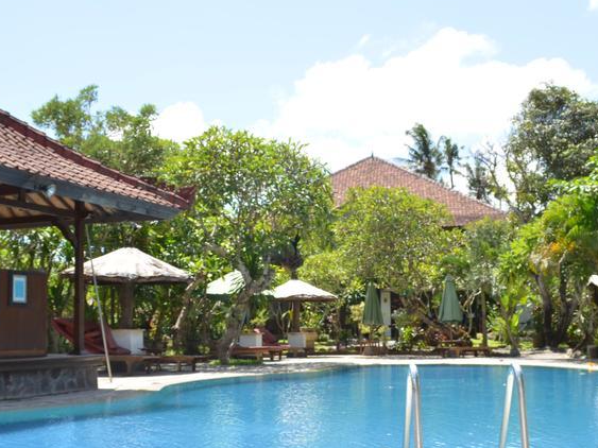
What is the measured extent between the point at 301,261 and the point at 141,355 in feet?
51.1

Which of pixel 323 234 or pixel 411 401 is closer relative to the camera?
pixel 411 401

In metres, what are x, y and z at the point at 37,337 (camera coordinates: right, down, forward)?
(-4.17, 1.80, 12.03)

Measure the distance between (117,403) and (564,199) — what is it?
1380cm

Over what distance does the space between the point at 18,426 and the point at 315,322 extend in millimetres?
19849

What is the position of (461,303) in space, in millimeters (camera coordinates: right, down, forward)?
(5716, 2799, 27172)

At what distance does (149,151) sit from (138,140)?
63 centimetres

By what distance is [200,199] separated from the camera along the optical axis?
61.1ft

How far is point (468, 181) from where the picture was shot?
149 ft

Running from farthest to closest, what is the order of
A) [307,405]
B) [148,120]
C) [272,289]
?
[148,120] → [272,289] → [307,405]

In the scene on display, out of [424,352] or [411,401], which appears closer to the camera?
[411,401]

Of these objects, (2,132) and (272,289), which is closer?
(2,132)

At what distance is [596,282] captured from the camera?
76.8 feet

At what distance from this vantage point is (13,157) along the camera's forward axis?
1087 cm

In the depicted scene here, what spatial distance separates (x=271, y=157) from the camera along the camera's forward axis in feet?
61.3

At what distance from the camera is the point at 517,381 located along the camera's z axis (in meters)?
5.19

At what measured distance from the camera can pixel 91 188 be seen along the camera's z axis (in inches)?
453

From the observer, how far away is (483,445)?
27.1 feet

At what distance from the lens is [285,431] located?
29.8 feet

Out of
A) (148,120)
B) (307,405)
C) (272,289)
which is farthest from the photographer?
(148,120)

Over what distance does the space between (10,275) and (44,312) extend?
38.7 inches

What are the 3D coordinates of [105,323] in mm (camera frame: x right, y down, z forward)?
(-4876, 2502, 19106)

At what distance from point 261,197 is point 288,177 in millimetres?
822
